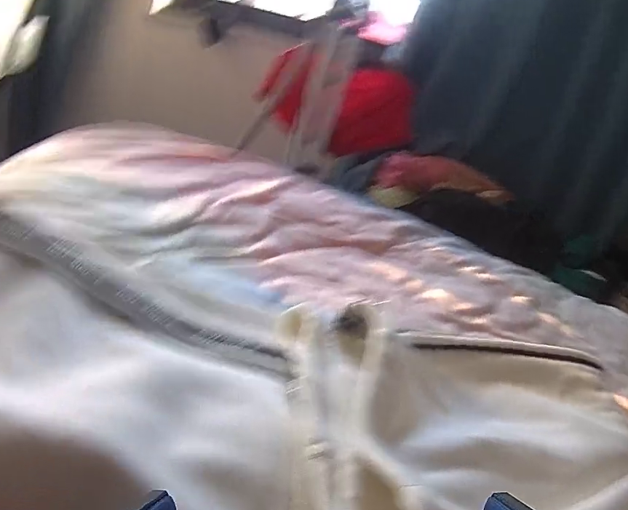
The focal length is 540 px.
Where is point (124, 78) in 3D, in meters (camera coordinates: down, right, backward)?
(-0.641, -0.652, -1.740)

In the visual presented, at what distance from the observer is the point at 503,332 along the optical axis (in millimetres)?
571

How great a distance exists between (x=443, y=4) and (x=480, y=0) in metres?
0.118

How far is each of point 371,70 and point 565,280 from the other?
2.430 feet

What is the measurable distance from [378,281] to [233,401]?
32.5cm

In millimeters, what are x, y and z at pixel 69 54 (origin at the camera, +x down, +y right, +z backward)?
(-735, -836, -1659)

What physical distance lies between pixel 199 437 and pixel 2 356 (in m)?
0.108

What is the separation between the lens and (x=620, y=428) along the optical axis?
0.333 m

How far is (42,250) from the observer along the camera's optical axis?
30.0 centimetres

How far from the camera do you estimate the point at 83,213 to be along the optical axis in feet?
1.505

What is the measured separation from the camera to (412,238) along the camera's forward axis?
0.727 metres

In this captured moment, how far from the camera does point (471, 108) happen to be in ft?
5.287

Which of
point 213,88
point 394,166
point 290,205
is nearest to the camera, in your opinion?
point 290,205

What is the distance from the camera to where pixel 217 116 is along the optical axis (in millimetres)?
1757

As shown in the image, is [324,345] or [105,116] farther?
[105,116]

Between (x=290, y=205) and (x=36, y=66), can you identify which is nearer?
(x=290, y=205)

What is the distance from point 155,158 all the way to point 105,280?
35.5 centimetres

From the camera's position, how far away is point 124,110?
1767mm

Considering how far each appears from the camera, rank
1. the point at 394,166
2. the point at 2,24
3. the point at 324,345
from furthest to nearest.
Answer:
the point at 394,166 → the point at 2,24 → the point at 324,345

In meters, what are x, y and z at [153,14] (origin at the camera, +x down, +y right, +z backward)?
(-0.851, -0.544, -1.679)

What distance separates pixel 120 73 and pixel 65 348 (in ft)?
5.660

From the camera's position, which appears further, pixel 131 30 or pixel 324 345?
pixel 131 30

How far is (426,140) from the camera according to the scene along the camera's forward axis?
5.341ft
